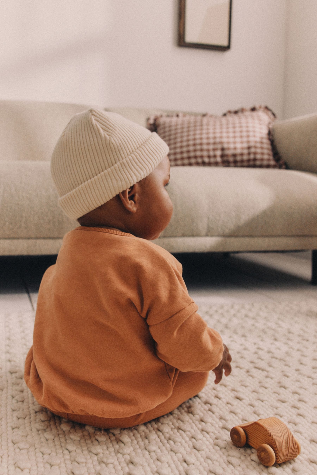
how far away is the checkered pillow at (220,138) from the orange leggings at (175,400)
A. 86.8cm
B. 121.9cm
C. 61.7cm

B. 121.9cm

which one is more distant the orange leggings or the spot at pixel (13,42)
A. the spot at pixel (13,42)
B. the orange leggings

A. the spot at pixel (13,42)

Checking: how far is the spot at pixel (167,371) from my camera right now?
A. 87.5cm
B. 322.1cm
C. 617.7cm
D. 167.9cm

A. 87.5cm

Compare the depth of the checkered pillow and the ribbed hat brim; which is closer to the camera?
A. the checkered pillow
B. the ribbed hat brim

B. the ribbed hat brim

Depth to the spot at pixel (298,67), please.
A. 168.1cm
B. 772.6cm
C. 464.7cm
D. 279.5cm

D. 279.5cm

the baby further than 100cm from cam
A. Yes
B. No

B. No

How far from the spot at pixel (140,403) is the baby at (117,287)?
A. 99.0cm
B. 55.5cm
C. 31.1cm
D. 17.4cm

D. 17.4cm

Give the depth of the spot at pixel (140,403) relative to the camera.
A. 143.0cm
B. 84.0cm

B. 84.0cm

